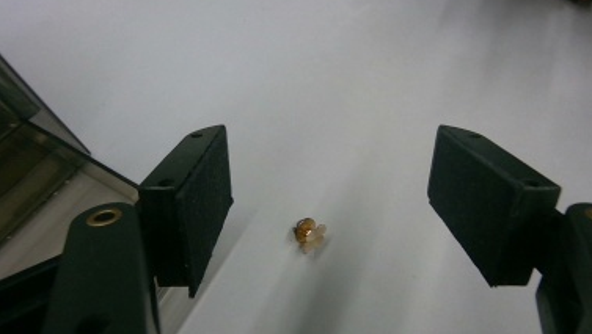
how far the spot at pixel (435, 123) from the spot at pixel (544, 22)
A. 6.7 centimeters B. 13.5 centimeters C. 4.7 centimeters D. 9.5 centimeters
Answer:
B
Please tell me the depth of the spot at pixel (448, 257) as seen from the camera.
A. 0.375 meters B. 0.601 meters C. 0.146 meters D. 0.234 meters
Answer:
C
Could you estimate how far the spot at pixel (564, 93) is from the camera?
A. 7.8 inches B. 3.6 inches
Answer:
A
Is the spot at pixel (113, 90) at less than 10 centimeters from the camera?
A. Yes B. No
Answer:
B
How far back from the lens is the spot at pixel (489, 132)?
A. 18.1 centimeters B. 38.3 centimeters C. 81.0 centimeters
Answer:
A
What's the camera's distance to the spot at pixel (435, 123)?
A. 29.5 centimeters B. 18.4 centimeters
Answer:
B
